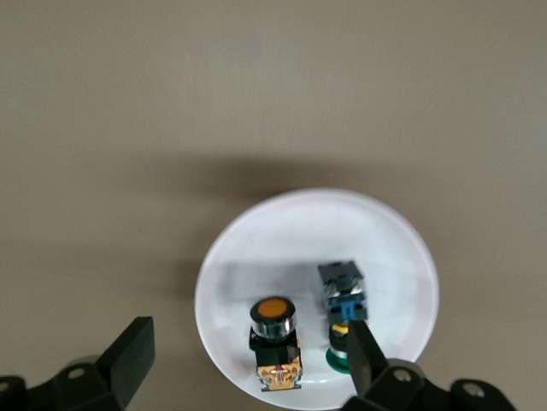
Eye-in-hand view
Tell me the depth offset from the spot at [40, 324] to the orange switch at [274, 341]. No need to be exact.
approx. -4 cm
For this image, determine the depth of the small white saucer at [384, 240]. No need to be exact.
approx. 26 cm
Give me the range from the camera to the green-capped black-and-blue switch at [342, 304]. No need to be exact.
approx. 24 cm
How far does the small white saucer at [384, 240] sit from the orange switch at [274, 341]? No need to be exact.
approx. 12 cm
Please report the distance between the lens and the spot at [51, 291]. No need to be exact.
approx. 27 cm
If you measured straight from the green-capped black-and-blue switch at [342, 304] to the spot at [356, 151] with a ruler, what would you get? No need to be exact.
approx. 11 cm
